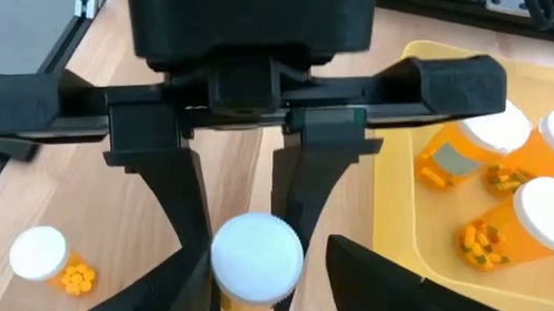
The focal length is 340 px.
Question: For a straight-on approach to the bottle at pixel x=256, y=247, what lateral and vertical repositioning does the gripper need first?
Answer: Left: 0.005 metres, up: 0.009 metres

